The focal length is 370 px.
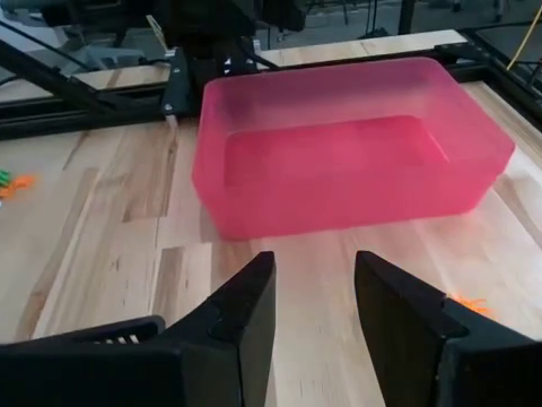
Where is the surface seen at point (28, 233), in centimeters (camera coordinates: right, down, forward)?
(-23.0, 2.9, 35.7)

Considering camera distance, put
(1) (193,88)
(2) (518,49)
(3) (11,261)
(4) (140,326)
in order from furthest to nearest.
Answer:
(2) (518,49) > (1) (193,88) > (3) (11,261) > (4) (140,326)

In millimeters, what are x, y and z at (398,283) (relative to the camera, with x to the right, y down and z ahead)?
(28, 18, 80)

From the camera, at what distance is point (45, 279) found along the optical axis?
1.031 ft

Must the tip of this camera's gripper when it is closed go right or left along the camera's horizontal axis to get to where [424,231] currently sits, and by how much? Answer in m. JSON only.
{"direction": "right", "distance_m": 0.117}

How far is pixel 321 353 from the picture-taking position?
0.803 feet

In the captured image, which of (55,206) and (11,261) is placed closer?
(11,261)

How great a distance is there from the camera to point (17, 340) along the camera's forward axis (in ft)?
0.905

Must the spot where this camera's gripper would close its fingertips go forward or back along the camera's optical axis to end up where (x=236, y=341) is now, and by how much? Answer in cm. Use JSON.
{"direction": "back", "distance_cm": 5.0}

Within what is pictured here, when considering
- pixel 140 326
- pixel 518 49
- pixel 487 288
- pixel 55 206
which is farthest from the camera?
pixel 518 49

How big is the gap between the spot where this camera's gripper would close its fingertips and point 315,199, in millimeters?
186

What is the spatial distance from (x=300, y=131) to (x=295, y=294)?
0.222m

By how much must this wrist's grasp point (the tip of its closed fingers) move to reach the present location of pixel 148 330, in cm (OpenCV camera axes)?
(-8.6, 5.5, 10.6)

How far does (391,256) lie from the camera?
0.295 metres

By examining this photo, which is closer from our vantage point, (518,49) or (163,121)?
(163,121)

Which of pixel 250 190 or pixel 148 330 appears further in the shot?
pixel 250 190

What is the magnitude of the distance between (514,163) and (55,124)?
539 mm

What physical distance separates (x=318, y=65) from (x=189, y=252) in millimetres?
373

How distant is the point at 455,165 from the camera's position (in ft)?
0.905

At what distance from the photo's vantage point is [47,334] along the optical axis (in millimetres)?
277

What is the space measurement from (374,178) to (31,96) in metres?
0.536

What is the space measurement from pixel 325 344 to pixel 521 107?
373mm

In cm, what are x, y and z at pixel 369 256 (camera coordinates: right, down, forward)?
(2.7, 1.5, 10.1)

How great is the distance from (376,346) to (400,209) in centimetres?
24.1

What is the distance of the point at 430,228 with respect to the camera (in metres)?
0.311

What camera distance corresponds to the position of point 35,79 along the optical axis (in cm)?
44.0

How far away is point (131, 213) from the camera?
1.195 ft
